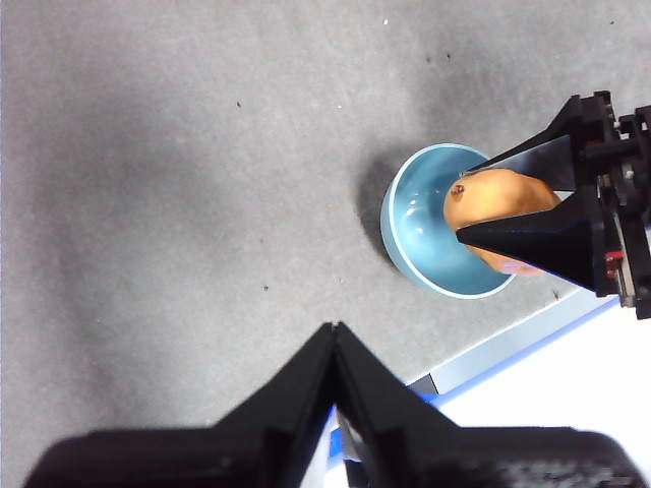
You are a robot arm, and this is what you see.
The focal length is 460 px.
what's the forward distance to the blue bowl @ 421,244 from the fingertips along the gripper's pointing direction
No need to be exact. Tell me briefly.
Around 10 inches forward.
For alignment with the blue bowl @ 421,244, what lateral step should the arm take? No need to be exact. Tell me briefly.
I'd say 3 inches to the right.
